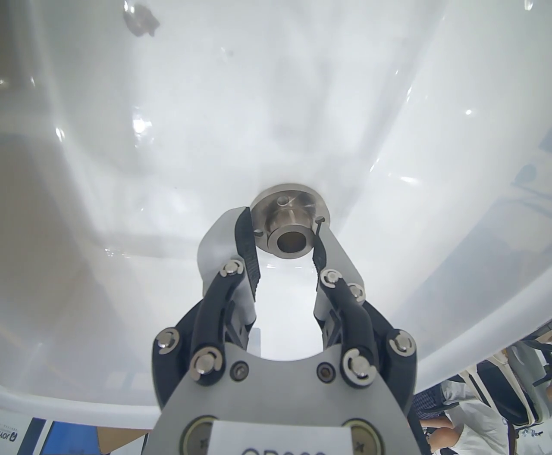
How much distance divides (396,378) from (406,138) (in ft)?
0.389

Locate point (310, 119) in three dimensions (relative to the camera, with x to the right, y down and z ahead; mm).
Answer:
(19, -57, 105)

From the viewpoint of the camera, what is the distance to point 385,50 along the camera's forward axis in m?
0.088

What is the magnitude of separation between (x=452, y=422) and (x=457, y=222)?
159.7 cm

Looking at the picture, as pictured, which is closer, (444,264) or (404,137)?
(404,137)

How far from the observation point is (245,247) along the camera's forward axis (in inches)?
4.37

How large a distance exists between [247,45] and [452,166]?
0.459 feet

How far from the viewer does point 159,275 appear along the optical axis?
0.573 ft

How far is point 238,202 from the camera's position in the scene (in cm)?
13.3

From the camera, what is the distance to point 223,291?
84 mm

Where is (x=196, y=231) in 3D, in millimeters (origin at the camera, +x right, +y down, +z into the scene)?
(-55, 2, 146)

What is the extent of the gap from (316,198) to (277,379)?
9.8 centimetres

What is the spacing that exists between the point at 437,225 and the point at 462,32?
126mm

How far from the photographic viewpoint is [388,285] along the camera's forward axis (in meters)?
0.208

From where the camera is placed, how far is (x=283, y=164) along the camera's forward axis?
12.0cm

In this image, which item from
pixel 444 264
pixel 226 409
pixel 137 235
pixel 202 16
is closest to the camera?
pixel 226 409

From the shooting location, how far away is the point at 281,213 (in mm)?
125

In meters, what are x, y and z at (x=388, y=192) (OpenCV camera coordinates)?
(0.078, -0.025, 0.138)

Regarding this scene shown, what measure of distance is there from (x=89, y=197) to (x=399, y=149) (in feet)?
0.620

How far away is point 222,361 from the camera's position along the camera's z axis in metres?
0.061

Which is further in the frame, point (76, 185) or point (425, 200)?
point (425, 200)

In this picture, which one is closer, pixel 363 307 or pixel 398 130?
pixel 363 307

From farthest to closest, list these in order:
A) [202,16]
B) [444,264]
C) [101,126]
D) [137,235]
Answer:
[444,264]
[137,235]
[101,126]
[202,16]
